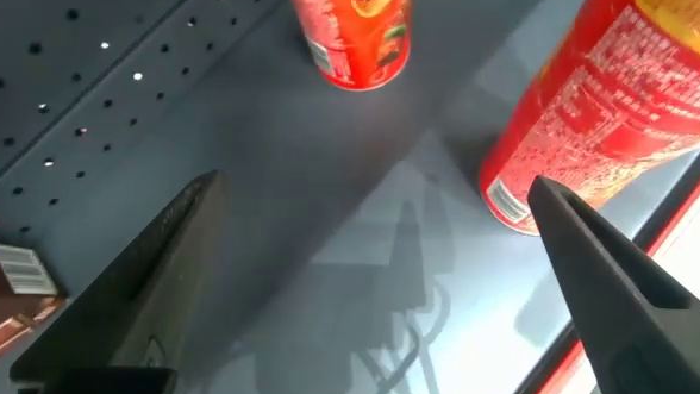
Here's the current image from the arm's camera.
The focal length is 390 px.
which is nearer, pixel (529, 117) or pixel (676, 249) Pixel (529, 117)
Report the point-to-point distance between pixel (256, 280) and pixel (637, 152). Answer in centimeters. 20.3cm
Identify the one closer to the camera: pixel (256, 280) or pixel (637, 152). Pixel (637, 152)
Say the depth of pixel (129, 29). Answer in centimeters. 21.9cm
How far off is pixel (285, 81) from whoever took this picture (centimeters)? 28.1cm
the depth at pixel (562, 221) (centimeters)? 10.9cm
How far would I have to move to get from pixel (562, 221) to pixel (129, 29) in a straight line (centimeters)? 23.9cm
